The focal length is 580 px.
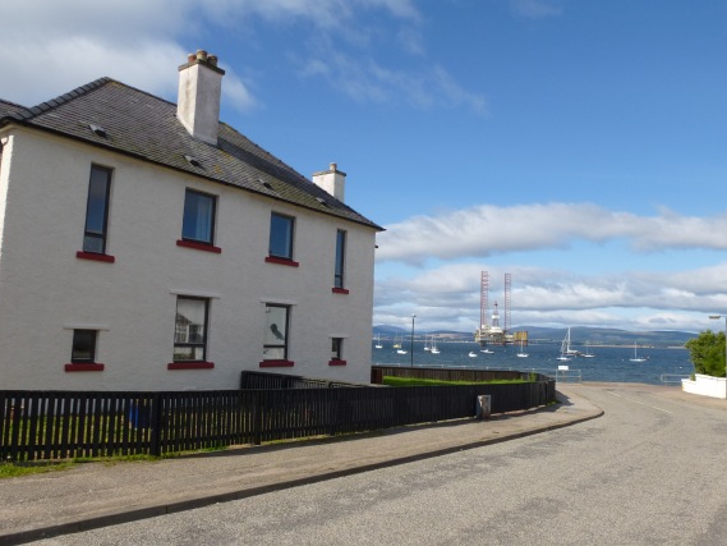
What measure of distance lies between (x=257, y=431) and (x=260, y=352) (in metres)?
7.24

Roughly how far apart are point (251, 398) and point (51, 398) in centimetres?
374

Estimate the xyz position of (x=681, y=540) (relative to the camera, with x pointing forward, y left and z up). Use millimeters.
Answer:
(7481, -4160, -3492)

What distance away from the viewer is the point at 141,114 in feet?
62.3

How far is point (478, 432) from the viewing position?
1575cm

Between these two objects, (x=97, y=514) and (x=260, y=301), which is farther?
(x=260, y=301)

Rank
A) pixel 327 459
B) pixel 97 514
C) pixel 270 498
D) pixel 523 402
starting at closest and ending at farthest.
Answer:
pixel 97 514 < pixel 270 498 < pixel 327 459 < pixel 523 402

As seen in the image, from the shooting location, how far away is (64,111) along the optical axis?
15726 millimetres

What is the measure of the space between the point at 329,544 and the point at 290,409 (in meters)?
6.27

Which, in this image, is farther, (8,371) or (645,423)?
(645,423)

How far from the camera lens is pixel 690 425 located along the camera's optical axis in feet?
69.0

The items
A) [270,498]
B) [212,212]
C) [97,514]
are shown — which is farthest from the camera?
[212,212]

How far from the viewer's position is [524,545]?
7033 millimetres

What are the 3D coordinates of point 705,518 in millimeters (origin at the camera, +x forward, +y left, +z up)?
(8528, -5108, -3661)

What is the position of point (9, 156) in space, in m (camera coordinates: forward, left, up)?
(13.68, 8.21, 2.70)

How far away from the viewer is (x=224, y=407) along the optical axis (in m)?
11.7

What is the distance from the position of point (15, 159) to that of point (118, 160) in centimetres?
257

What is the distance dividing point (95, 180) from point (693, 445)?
58.1 feet

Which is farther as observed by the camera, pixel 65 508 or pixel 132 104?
pixel 132 104

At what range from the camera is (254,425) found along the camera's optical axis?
12.3 meters

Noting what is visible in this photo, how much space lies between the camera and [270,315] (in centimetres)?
2012

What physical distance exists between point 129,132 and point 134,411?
9.60 metres

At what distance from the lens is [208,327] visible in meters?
17.9
